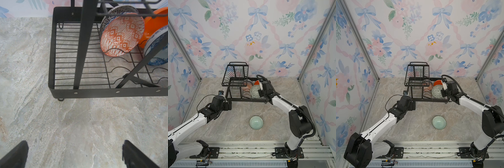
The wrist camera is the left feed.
fingertip approach offset of the orange-patterned bowl seen at (121, 35):
0.287m
end effector line-up move for the orange-patterned bowl seen at (121, 35):
right by 0.148m, up by 0.091m
